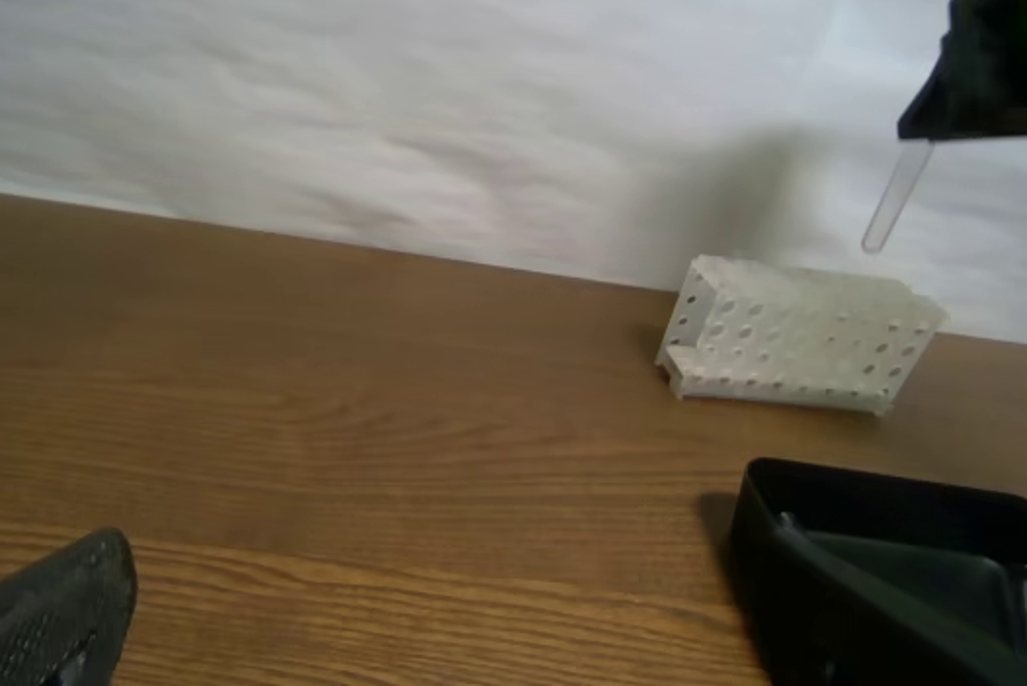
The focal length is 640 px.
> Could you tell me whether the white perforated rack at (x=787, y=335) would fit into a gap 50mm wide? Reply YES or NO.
NO
